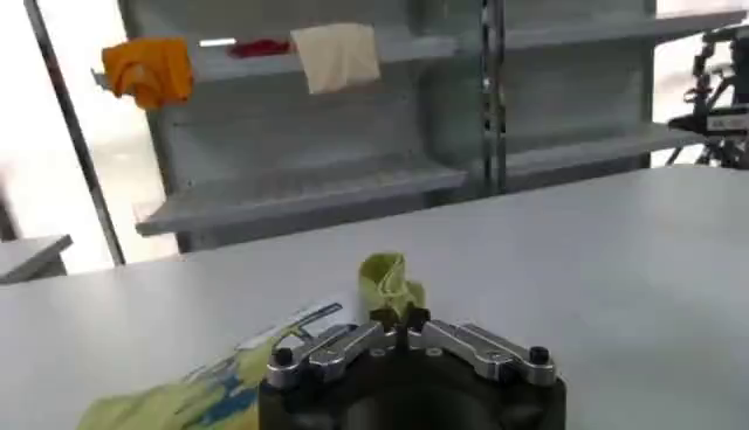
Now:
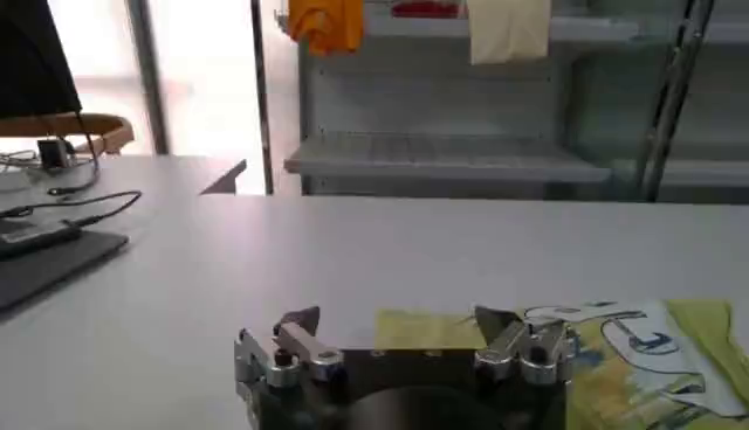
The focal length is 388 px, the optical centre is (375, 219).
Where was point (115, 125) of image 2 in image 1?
out of view
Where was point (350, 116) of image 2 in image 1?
[216, 163]
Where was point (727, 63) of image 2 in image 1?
[546, 63]
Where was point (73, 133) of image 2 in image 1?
out of view
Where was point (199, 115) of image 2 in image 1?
[49, 189]
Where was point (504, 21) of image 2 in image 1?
[333, 51]
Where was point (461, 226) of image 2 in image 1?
[278, 264]
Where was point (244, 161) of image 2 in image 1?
[67, 237]
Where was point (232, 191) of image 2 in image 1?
[52, 274]
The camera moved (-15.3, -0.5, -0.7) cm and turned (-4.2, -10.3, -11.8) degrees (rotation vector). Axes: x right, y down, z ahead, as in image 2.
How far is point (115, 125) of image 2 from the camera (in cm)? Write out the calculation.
In image 1: out of view, so can't triangulate
Depth ≈ 154.9 cm
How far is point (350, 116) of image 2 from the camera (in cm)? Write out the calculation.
In image 1: (216, 163)
Lens distortion: small
Without the rotation = (216, 163) rotated by (4.2, 10.3, 11.8) degrees = (307, 114)
Parallax in x = 307 - 350 = -43 px
Pixels from centre = 307 - 375 = -68 px
Depth = (focal length * move right - pixels from centre * move ahead) / parallax = (388 * (-15.3) - (-68) * (-0.7)) / (-43) = (-5936.4 - 47.6) / (-43) = -5984 / (-43) = 139.2 cm
